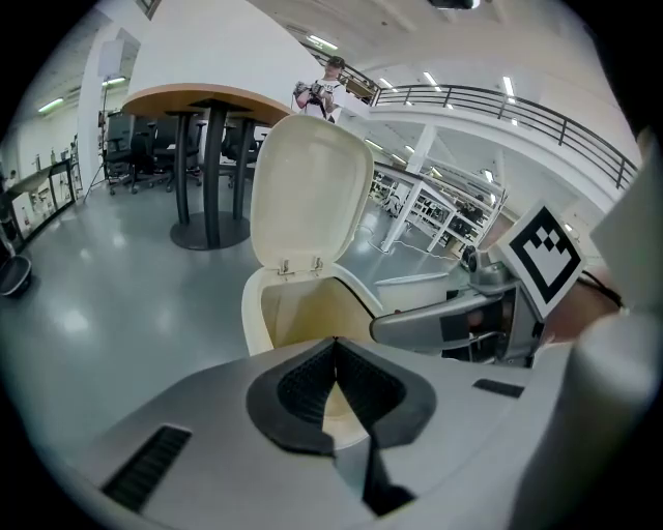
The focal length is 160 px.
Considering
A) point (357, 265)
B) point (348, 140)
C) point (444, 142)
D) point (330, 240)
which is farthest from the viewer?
point (444, 142)

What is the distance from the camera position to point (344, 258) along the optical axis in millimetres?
1122

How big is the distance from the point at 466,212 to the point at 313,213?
4.23m

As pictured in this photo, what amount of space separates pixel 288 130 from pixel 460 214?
135.05 inches

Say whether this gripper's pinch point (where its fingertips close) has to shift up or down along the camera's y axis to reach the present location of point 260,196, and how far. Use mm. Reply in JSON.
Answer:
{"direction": "up", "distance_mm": 141}

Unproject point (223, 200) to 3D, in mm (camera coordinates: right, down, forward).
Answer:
(-1031, -616, 1263)

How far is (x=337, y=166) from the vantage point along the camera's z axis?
0.693 feet

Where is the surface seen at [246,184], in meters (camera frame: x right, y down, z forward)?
(-1.120, -1.053, 1.783)

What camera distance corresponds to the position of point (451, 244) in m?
2.78

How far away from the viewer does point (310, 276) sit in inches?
11.28

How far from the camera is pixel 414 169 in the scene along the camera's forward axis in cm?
293.9

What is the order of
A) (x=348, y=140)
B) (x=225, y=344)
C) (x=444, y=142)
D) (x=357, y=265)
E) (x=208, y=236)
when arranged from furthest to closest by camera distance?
(x=444, y=142), (x=357, y=265), (x=208, y=236), (x=225, y=344), (x=348, y=140)

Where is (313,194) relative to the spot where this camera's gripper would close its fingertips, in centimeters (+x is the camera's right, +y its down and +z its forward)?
(-3.5, -15.9, 11.2)

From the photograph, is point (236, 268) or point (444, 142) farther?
point (444, 142)

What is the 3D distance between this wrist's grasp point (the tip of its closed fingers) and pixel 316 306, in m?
0.26

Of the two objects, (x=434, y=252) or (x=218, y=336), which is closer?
(x=218, y=336)

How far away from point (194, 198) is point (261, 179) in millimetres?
1618

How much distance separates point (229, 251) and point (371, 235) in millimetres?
1383

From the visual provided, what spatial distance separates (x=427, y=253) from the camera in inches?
76.75

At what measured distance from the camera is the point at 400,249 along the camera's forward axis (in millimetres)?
1649

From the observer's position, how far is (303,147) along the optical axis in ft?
0.56

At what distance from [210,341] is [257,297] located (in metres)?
0.44

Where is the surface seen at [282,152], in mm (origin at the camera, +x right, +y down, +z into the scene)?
(-60, -137, 163)

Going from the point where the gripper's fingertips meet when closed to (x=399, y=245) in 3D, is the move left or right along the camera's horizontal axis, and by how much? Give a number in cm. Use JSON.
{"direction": "right", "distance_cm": 78.6}

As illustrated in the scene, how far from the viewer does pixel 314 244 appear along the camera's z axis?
28.2cm

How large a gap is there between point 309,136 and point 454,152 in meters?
5.77

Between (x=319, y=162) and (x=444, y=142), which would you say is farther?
(x=444, y=142)
